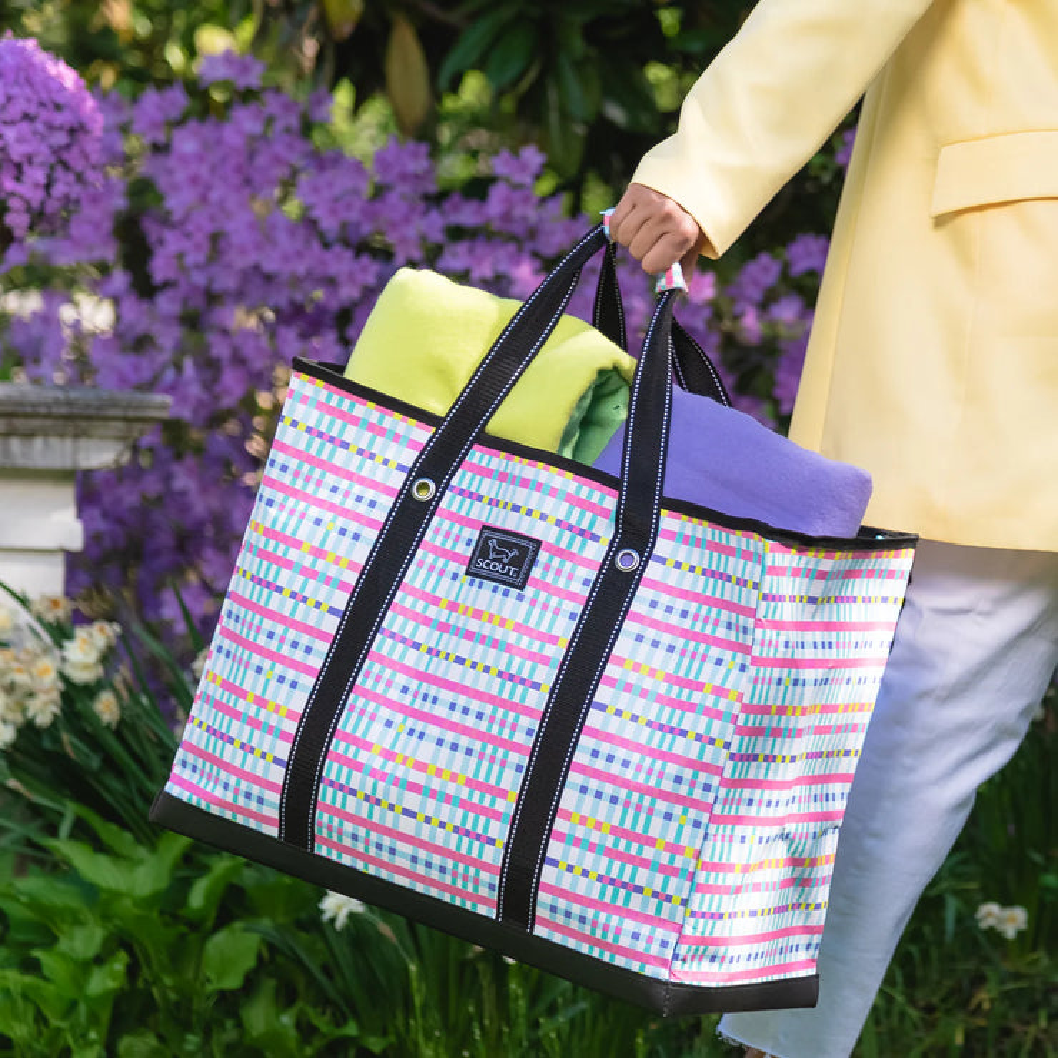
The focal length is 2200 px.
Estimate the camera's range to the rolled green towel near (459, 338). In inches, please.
~76 in
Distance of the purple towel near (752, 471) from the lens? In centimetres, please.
~186 cm
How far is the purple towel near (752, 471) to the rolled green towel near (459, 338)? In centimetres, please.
~29 cm
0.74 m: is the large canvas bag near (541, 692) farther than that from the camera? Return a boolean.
true
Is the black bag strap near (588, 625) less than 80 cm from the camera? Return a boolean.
false
